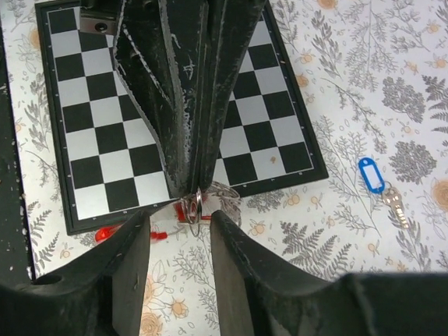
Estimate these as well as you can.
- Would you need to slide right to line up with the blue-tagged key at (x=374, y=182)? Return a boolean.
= True
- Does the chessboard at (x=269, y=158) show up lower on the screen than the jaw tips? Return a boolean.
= False
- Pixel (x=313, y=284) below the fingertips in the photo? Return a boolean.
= True
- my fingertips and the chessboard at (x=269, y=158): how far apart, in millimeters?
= 286
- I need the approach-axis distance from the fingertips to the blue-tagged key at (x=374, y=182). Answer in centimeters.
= 18.7
